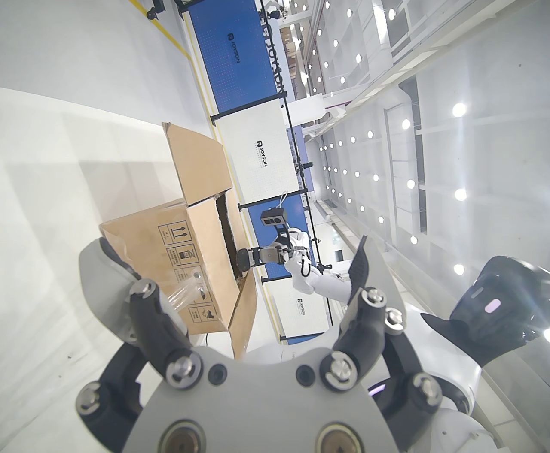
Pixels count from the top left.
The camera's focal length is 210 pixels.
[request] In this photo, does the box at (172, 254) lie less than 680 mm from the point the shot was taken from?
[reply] yes
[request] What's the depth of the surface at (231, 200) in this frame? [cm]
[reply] 53.8 cm
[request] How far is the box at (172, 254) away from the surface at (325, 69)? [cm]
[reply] 847.7 cm
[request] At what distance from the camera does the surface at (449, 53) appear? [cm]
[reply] 327.3 cm
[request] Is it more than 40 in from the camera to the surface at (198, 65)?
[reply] yes
